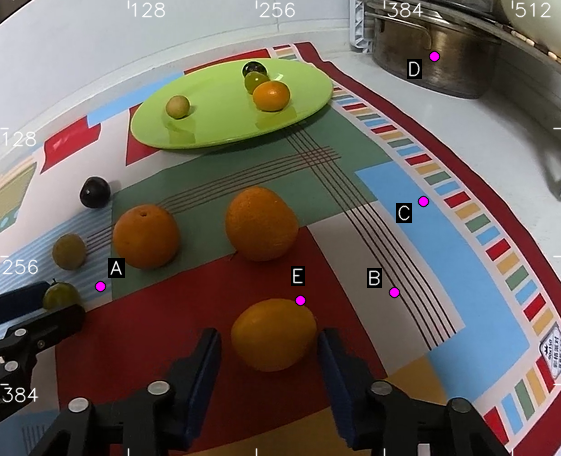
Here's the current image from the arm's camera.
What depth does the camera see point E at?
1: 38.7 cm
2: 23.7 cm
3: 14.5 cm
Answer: 3: 14.5 cm
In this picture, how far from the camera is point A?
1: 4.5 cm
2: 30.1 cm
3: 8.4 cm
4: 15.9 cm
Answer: 4: 15.9 cm
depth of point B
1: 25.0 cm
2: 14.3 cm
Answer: 2: 14.3 cm
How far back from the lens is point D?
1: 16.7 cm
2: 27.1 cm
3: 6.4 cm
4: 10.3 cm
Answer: 2: 27.1 cm
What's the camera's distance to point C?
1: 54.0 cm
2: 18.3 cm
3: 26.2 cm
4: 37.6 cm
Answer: 2: 18.3 cm
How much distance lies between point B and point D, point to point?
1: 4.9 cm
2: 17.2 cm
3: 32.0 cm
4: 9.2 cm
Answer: 3: 32.0 cm
